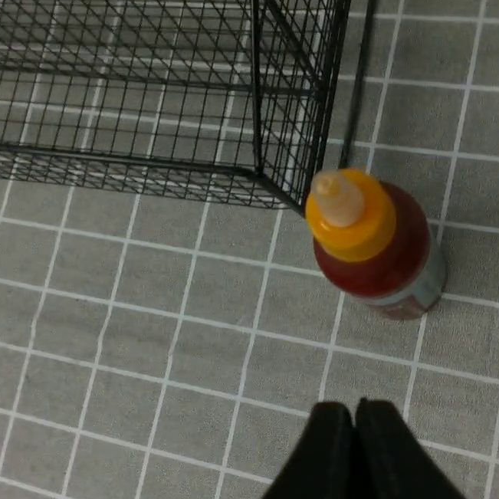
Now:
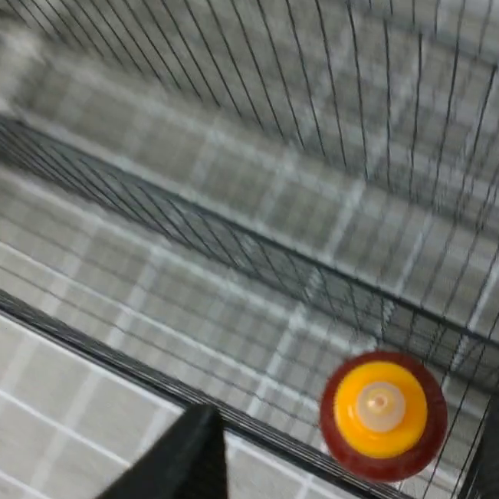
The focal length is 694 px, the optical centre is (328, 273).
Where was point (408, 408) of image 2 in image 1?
moved
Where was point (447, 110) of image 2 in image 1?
out of view
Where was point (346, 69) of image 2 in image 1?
out of view
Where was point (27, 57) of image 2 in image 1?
out of view
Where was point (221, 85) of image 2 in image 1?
out of view
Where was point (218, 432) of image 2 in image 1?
on the gripper
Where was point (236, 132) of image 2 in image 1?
out of view
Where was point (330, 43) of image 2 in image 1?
out of view
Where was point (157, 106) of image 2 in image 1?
out of view
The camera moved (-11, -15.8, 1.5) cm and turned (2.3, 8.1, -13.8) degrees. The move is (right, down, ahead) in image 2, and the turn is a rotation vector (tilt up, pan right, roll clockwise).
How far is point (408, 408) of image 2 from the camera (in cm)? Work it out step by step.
In image 1: it moved, so can't triangulate
Depth ≈ 23.1 cm
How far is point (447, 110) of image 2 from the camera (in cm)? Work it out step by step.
In image 1: out of view, so can't triangulate
Depth ≈ 41.7 cm
